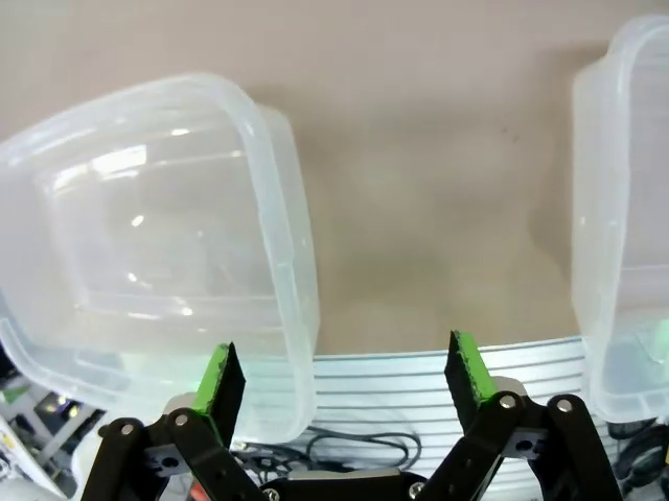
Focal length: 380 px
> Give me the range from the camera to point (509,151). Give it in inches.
approximately 8.5 inches
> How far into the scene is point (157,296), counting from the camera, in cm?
approximately 32.0 centimeters
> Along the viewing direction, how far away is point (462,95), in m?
approximately 0.209 meters
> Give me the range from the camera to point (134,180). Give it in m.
approximately 0.279 meters
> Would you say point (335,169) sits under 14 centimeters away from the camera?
no
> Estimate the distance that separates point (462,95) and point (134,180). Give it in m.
approximately 0.258 meters
